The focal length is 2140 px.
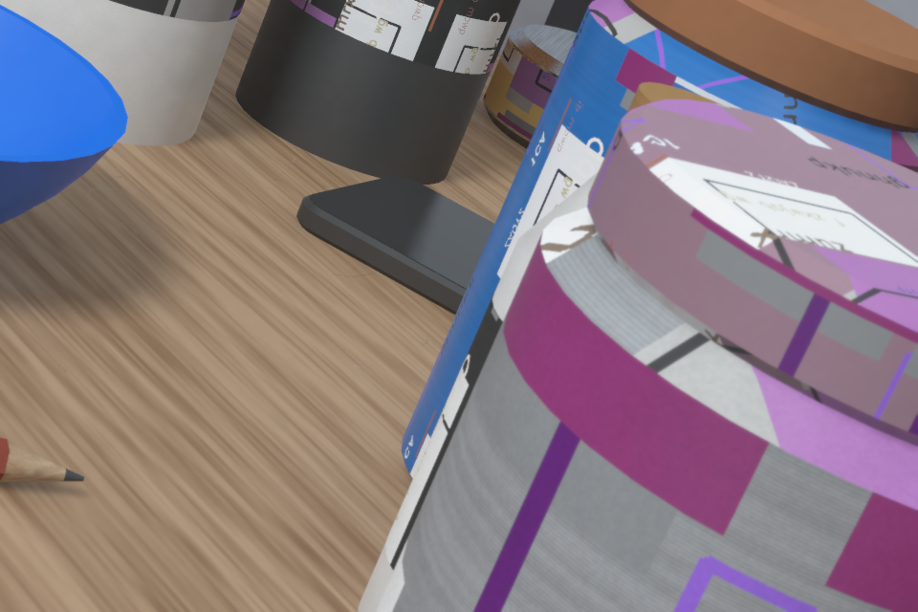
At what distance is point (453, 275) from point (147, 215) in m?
0.088

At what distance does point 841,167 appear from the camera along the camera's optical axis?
0.293m

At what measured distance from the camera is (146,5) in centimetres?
60.1

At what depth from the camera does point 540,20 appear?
11.353ft

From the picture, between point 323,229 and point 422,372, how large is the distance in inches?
3.05

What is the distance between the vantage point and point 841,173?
0.950ft

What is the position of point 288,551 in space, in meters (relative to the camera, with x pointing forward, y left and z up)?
(0.429, 0.034, -0.049)

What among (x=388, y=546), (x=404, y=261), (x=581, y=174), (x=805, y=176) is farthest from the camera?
(x=404, y=261)

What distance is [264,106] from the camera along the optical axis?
689 mm

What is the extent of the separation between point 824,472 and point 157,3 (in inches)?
15.64

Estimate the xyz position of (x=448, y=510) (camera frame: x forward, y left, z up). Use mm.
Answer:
(277, 1, -26)

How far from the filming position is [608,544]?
25.2 centimetres

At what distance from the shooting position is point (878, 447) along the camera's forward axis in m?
0.242

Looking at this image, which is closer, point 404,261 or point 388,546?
point 388,546

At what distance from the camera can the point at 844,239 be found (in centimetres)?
25.5

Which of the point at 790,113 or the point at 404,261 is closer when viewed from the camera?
the point at 790,113

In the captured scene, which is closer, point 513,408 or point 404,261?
point 513,408

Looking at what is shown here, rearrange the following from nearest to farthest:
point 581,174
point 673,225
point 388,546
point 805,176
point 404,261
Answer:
1. point 673,225
2. point 805,176
3. point 388,546
4. point 581,174
5. point 404,261

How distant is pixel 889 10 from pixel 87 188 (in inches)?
108.22

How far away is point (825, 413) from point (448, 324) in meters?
0.347

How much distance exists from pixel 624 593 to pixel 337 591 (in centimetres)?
17.7

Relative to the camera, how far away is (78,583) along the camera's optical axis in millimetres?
386

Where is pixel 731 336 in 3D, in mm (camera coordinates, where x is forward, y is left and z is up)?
(246, -31, -3)
